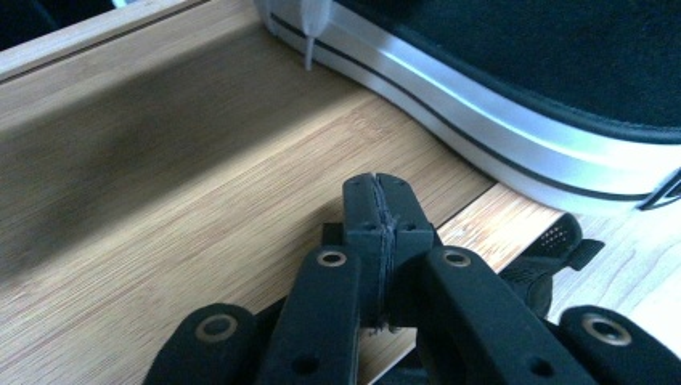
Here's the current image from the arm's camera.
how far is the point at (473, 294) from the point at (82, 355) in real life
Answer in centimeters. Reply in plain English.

In the real scene, the point at (82, 355) and the point at (473, 294) are separated by 10.6 cm, point to point.

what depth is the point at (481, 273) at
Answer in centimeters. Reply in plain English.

In this image, the depth of the point at (481, 273) is roughly 6.5 cm.

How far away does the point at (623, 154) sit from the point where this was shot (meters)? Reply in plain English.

The estimated depth of the point at (623, 154) from the camera is 0.088 m.

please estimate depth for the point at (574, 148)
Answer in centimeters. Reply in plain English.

Relative to the camera, the point at (574, 148) sits at a depth of 9.3 cm.

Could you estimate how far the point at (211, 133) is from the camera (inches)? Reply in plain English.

In this image, the depth of the point at (211, 133) is roughly 5.6 in.

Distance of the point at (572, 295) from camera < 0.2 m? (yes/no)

No

